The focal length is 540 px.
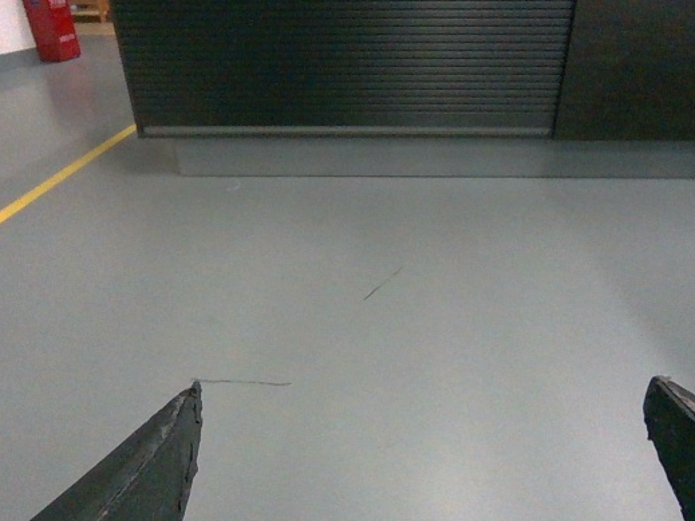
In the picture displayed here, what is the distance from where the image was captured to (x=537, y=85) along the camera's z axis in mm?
1615

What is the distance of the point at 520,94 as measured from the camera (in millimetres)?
1631

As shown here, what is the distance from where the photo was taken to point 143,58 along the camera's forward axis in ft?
5.467

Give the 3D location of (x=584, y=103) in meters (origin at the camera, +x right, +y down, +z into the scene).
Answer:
(0.719, -0.476, 1.618)

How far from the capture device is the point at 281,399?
3.009 feet

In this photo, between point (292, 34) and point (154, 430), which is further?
point (292, 34)

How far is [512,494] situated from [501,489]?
0.016 meters

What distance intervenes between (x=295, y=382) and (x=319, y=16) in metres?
1.113

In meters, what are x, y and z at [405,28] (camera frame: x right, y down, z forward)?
(0.168, -0.673, 1.575)

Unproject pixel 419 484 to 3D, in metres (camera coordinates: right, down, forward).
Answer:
(0.105, 0.324, 0.761)

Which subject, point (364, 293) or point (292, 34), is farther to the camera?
point (292, 34)

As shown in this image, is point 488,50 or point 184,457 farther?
point 488,50

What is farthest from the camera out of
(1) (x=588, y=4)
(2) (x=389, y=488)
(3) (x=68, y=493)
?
(1) (x=588, y=4)

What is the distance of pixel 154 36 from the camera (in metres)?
1.635

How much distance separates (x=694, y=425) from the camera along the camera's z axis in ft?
0.277

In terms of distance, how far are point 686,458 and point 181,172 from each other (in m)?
1.929

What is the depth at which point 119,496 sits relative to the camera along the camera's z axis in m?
0.075

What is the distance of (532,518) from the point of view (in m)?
0.706

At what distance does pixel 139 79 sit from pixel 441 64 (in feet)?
3.033

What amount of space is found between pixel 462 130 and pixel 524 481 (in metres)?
1.193

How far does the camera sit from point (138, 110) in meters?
1.722

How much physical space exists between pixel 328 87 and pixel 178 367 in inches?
40.09

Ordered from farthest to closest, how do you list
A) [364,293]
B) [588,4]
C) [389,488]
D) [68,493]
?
[588,4], [364,293], [389,488], [68,493]
